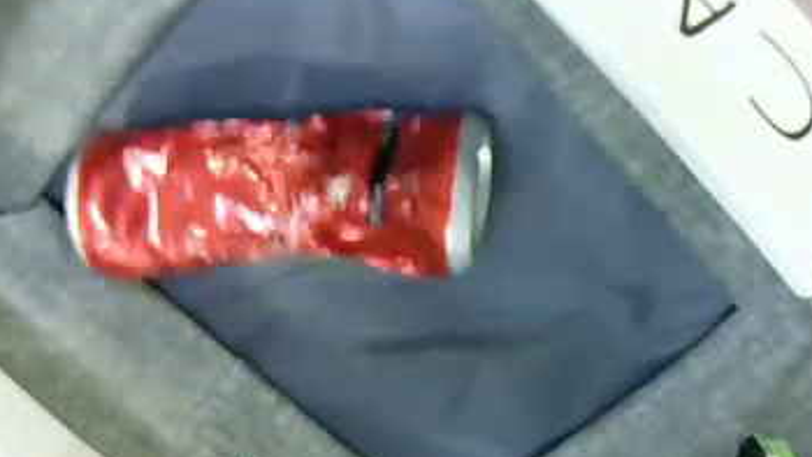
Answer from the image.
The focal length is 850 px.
Tell me how wide the shiny red crushed can is.
Answer: 4.2 centimeters.
please estimate depth for the shiny red crushed can
Answer: 25.0 centimeters.
